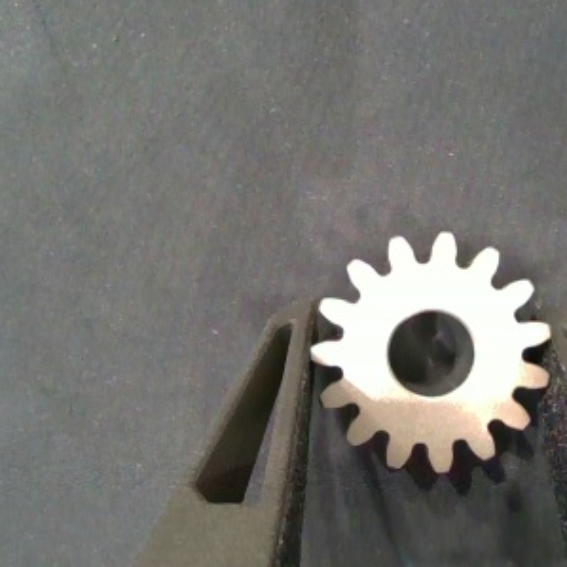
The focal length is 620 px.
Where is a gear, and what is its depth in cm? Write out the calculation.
Location: (438, 287)
Endpoints: (311, 348), (522, 356)
Size in pixels = √((522 − 311)² + (356 − 348)²) = 211 px
Real size ≈ 3.8 cm
Distance = focal length × real size / size in pixels = 620 × 3.8 / 211 = 11.2 cm
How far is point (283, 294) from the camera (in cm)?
13.2
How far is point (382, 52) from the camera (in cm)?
13.0
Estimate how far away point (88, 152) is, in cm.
13.0
